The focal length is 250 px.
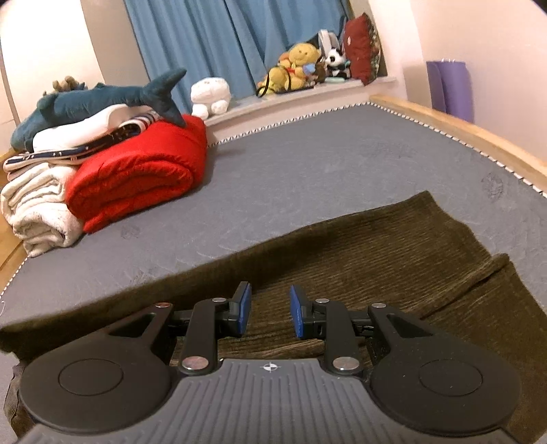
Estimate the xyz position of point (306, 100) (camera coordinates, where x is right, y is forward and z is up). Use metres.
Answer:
(0.179, 1.196, 0.667)

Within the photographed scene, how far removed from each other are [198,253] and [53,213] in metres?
0.83

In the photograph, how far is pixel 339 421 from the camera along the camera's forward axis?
1.51 inches

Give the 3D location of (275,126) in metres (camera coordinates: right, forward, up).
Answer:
(0.018, 1.247, 0.531)

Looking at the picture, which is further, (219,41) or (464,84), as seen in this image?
(219,41)

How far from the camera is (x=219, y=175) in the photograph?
903 millimetres

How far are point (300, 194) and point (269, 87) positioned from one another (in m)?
1.08

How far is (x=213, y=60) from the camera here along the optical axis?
1590 millimetres

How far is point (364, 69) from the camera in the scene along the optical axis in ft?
3.52

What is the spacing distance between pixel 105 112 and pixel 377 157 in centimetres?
97.9

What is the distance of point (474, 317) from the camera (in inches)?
8.71

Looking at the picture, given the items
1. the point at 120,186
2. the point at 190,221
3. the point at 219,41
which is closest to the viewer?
the point at 190,221

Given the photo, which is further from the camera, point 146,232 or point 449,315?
point 146,232

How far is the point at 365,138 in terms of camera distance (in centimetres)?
79.3

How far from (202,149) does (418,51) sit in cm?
127.4

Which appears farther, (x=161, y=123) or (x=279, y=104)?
(x=279, y=104)

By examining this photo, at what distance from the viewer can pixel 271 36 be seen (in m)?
1.48

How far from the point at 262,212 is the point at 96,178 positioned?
2.090ft

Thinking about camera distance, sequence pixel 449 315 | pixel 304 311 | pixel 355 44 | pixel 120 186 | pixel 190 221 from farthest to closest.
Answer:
pixel 355 44, pixel 120 186, pixel 190 221, pixel 449 315, pixel 304 311

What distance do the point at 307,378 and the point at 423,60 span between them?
1589mm

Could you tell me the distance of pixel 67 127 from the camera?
0.79 m

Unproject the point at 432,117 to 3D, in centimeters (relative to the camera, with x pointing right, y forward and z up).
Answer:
(56.8, 70.5, 39.3)

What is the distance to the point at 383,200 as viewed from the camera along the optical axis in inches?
19.37
